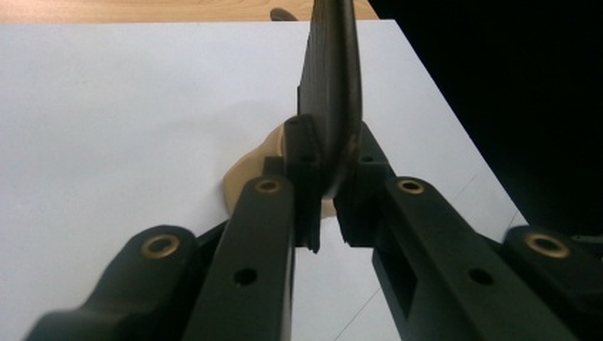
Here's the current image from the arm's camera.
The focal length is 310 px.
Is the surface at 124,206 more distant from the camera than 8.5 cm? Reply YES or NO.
YES
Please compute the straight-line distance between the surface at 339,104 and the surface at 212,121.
approx 19.8 cm
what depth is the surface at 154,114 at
Close to 22.9 cm.
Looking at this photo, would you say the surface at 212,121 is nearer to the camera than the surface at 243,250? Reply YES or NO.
NO
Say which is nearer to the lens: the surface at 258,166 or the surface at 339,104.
The surface at 339,104 is the nearer one.
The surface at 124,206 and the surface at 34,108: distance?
Roughly 8.0 cm in a straight line.
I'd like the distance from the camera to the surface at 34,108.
About 18.8 cm from the camera.
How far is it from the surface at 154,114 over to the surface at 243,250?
Straight line: 20.4 cm.
